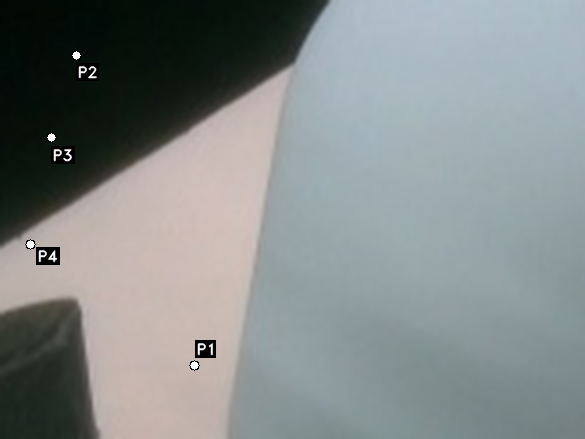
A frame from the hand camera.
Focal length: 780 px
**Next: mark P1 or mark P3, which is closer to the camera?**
Mark P1, it seems.

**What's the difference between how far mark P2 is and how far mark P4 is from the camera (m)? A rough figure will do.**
About 0.8 m further away.

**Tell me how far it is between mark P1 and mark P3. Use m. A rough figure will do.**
Best guess: 1.0 m.

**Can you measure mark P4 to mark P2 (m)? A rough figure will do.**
0.9 m

